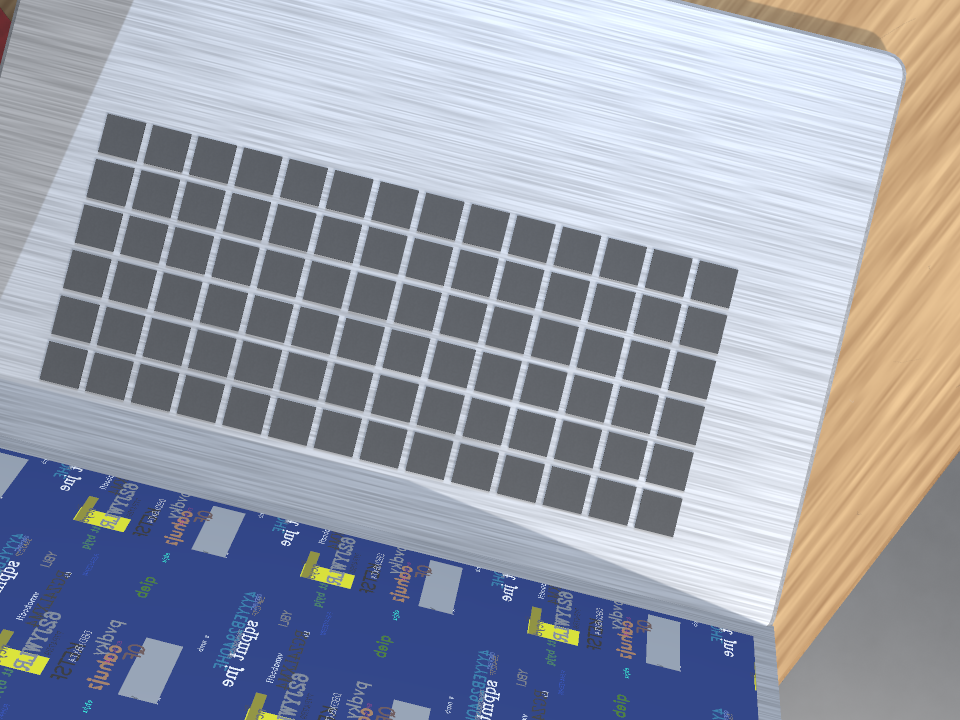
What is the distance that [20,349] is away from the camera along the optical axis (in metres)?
0.656

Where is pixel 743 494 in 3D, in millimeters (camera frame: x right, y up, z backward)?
(106, -54, -654)

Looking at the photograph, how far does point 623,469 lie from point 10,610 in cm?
24.2

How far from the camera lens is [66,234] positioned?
65.7 cm

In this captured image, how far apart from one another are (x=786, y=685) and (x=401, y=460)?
30.87 inches

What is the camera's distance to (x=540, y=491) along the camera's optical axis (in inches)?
25.75

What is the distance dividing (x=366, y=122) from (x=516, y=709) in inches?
9.57

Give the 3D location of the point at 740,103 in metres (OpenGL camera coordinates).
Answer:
(0.106, 0.104, -0.659)

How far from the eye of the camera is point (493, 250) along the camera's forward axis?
65.7 cm

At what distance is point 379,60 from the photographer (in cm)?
65.9

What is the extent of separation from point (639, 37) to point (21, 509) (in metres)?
0.306

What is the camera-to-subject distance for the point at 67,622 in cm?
56.1

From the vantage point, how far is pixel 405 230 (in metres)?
0.657

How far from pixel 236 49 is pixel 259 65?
0.037 ft

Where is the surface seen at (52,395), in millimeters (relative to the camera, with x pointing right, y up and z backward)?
(-173, -14, -655)

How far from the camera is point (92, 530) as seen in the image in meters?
0.611

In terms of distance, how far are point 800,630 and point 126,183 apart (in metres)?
0.330

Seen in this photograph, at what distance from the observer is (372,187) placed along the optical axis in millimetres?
658
